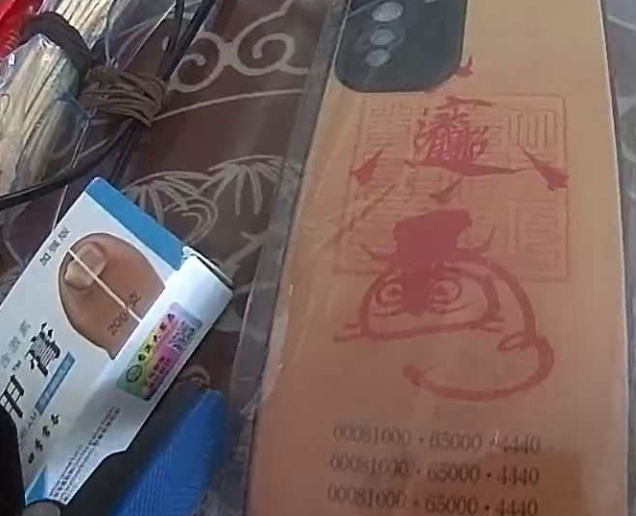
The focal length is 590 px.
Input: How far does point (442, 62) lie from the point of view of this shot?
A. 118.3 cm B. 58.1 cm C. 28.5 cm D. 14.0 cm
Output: D.
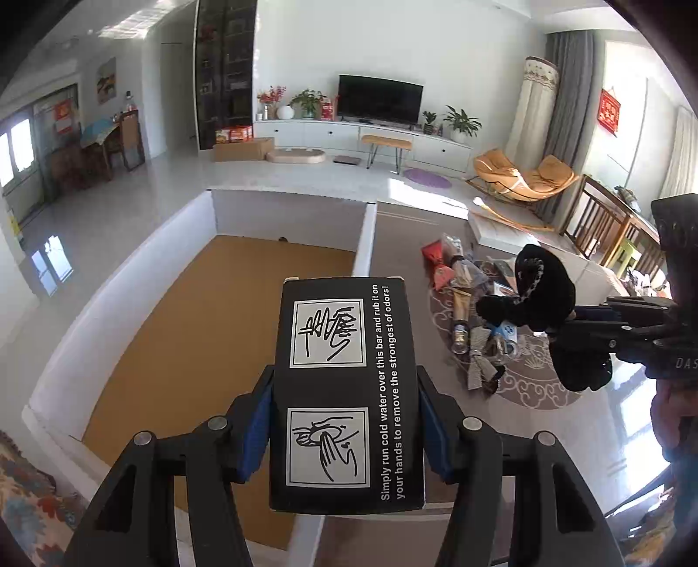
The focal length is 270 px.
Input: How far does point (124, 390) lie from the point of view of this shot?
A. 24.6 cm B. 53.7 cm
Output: A.
